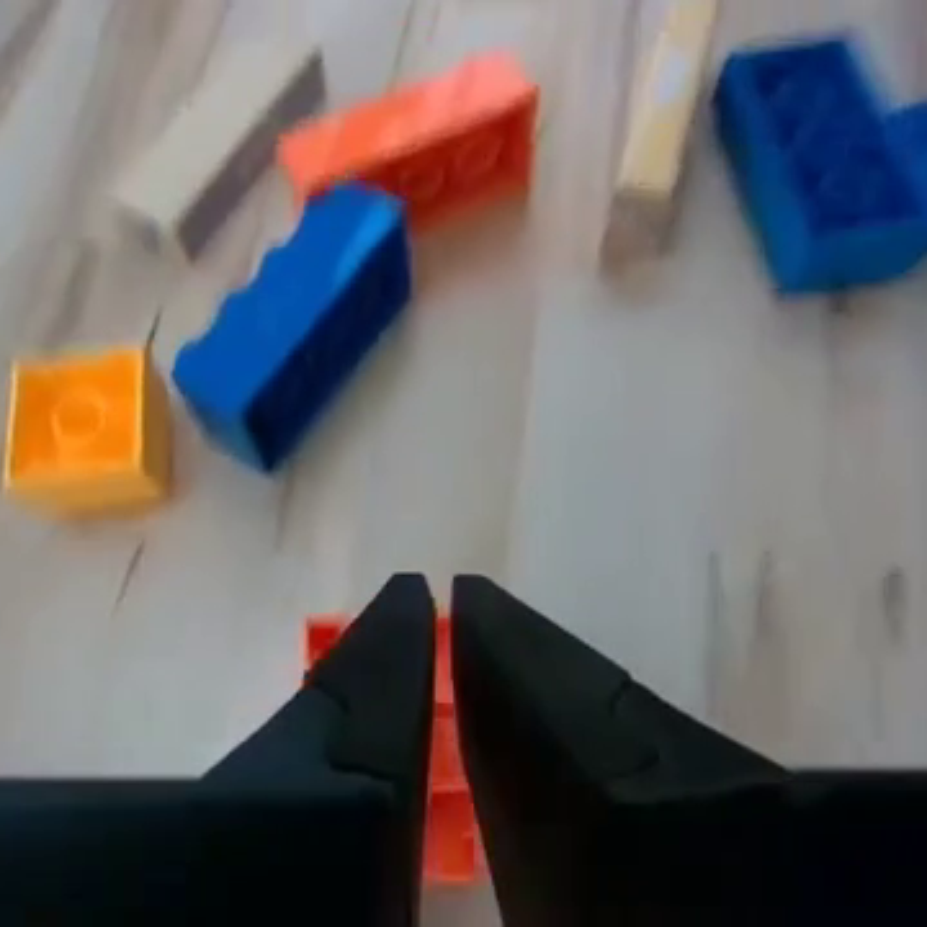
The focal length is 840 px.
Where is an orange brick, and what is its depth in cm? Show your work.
Location: (433, 142)
Opposite edges: (395, 91), (445, 218)
Size in pixels = sqrt((445 - 395)^2 + (218 - 91)^2) = 136 px
Physical size ≈ 3.6 cm
Distance = focal length * physical size / size in pixels = 840 * 3.6 / 136 = 22.2 cm
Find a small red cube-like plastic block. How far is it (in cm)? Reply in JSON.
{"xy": [457, 853], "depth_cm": 15.7}
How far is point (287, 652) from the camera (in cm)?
18.7
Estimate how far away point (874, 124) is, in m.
0.203
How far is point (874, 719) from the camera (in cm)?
16.7
